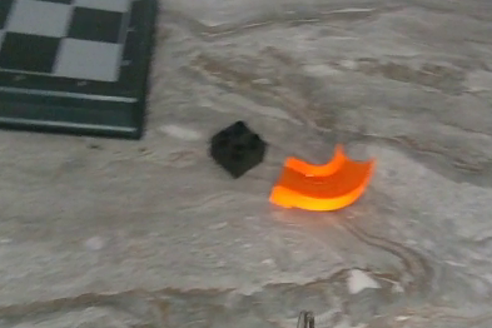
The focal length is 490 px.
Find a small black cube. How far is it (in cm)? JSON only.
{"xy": [237, 149], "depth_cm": 36.2}
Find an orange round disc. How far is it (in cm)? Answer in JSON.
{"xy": [321, 182], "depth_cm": 36.6}
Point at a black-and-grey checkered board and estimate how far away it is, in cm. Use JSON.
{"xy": [11, 29], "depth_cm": 35.0}
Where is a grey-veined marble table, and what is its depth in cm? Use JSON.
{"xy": [450, 79], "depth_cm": 49.5}
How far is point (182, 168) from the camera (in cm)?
36.4
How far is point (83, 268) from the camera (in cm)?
30.5
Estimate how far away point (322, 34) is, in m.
0.492
